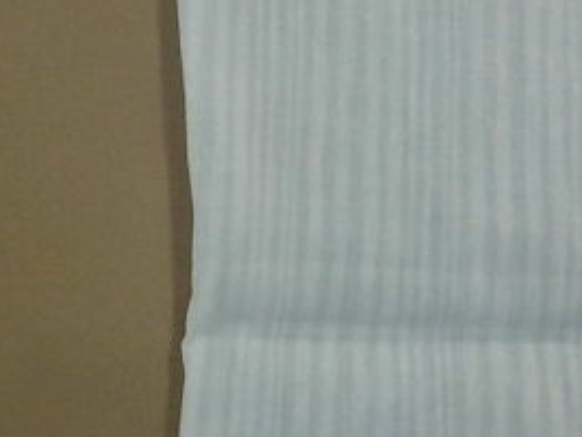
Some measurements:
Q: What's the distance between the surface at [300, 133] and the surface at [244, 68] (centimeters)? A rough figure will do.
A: 2 centimeters.
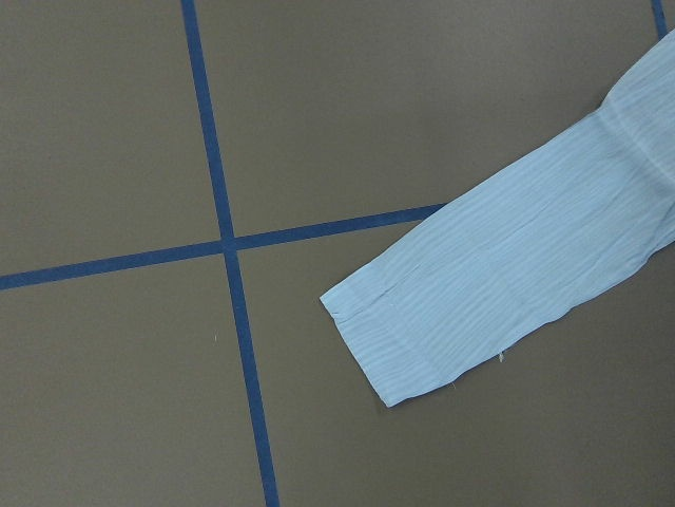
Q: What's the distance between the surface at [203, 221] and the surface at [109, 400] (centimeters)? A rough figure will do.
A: 15 centimeters.
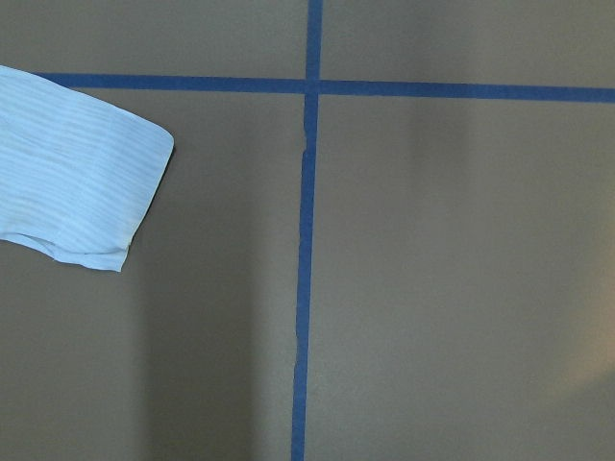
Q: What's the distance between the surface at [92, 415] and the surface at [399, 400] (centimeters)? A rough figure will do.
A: 23 centimeters.
